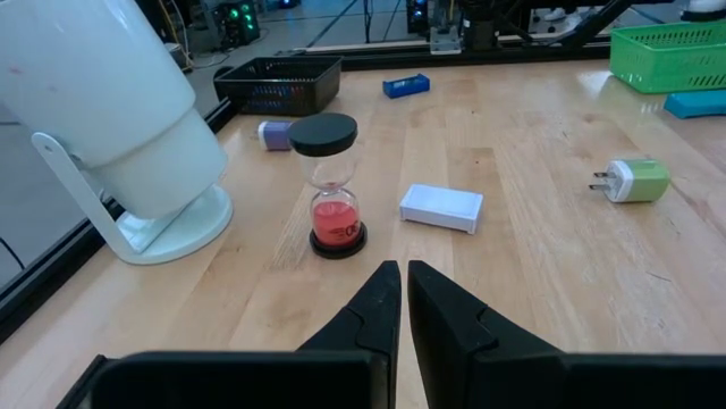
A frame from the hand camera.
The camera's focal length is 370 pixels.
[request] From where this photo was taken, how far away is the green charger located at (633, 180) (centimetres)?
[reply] roughly 27.9 cm
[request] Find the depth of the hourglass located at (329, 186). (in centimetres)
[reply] roughly 25.5 cm
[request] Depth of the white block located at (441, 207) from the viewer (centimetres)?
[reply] roughly 29.0 cm
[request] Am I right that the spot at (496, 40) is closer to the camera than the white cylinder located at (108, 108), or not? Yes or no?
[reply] no
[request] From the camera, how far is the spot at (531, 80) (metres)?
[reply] roughly 0.526 m
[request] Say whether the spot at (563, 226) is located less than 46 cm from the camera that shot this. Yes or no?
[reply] yes
